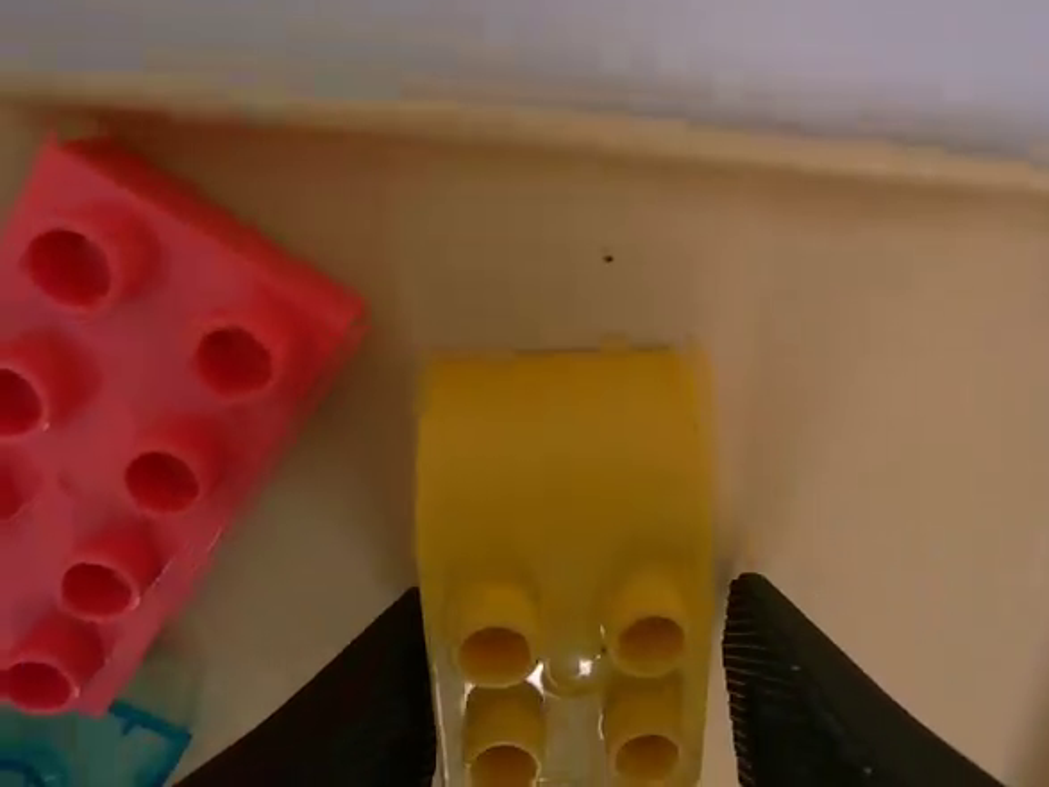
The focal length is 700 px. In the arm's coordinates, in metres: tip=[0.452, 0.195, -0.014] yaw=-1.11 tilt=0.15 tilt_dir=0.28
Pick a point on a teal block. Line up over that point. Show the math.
Teal block: at (117, 750)
Spot straight below the gripper: (590, 617)
Gap right in the image: about -0.064 m
Gap up in the image: about -0.017 m
Image right, in the arm's axes = (cos(yaw), sin(yaw)) = (cos(-1.11), sin(-1.11)) = (0.445, -0.896)
Image up, in the arm's axes = (-sin(yaw), cos(yaw)) = (0.896, 0.445)
Move = gap right * image right + gap up * image up = -0.064 * (0.445, -0.896) + (-0.017) * (0.896, 0.445) = (-0.044, 0.050) m
Goal = tip + move = (0.452, 0.195) + (-0.044, 0.050) = (0.408, 0.245) m
Length of the move = sqrt((-0.044)^2 + 0.050^2) = 0.067 m
Lined up to begin with (within 0.02 m)? 0.067 >= 0.02, so no
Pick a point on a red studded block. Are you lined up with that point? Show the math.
Red studded block: at (163, 439)
Spot straight below the gripper: (590, 617)
Gap right in the image: about -0.043 m
Gap up in the image: about 0.033 m
Image right, in the arm's axes = (cos(yaw), sin(yaw)) = (cos(-1.11), sin(-1.11)) = (0.445, -0.896)
Image up, in the arm's axes = (-sin(yaw), cos(yaw)) = (0.896, 0.445)
Move = gap right * image right + gap up * image up = -0.043 * (0.445, -0.896) + 0.033 * (0.896, 0.445) = (0.010, 0.053) m
Goal = tip + move = (0.452, 0.195) + (0.010, 0.053) = (0.462, 0.248) m
Length of the move = sqrt(0.010^2 + 0.053^2) = 0.054 m
Lined up (within 0.02 m)? 0.054 >= 0.02, so no
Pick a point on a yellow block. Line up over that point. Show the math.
Yellow block: at (563, 448)
Spot straight below the gripper: (590, 617)
Gap right in the image: about -0.002 m
Gap up in the image: about 0.034 m
Image right, in the arm's axes = (cos(yaw), sin(yaw)) = (cos(-1.11), sin(-1.11)) = (0.445, -0.896)
Image up, in the arm's axes = (-sin(yaw), cos(yaw)) = (0.896, 0.445)
Move = gap right * image right + gap up * image up = -0.002 * (0.445, -0.896) + 0.034 * (0.896, 0.445) = (0.030, 0.017) m
Goal = tip + move = (0.452, 0.195) + (0.030, 0.017) = (0.482, 0.212) m
Length of the move = sqrt(0.030^2 + 0.017^2) = 0.034 m
Lined up to begin with (within 0.02 m)? 0.034 >= 0.02, so no
